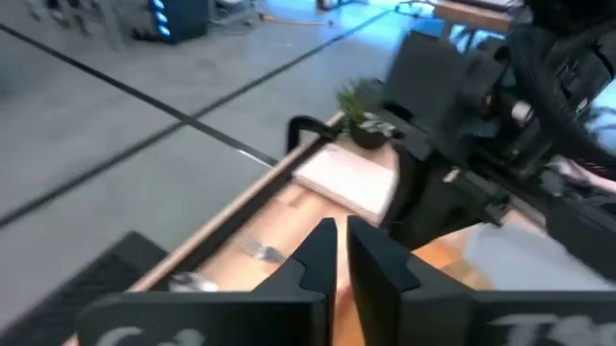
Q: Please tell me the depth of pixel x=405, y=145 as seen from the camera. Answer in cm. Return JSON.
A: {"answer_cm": 18.3}
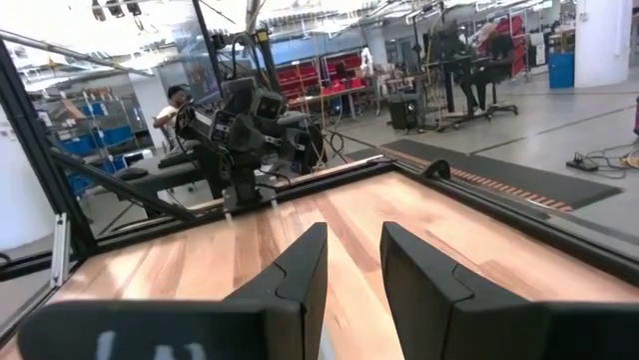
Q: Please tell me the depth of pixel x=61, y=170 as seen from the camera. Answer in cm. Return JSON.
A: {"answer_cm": 65.4}
